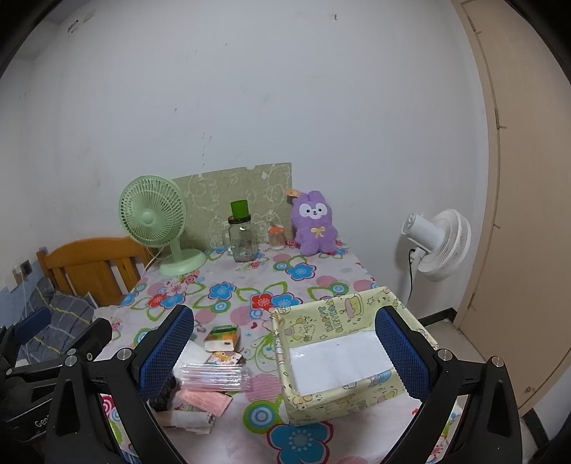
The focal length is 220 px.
I need to know: is the spot at pixel (x=448, y=317) over 50 centimeters from the camera? (Y/N)
=> Y
I need to know: is the spot at pixel (x=258, y=369) over 40 centimeters from the camera? (Y/N)
=> N
I need to know: is the spot at pixel (x=442, y=250) over 50 centimeters from the camera? (Y/N)
=> Y
I need to know: is the spot at pixel (x=267, y=85) over 30 centimeters from the camera? (Y/N)
=> Y
I need to know: is the spot at pixel (x=141, y=167) over 30 centimeters from the camera? (Y/N)
=> Y
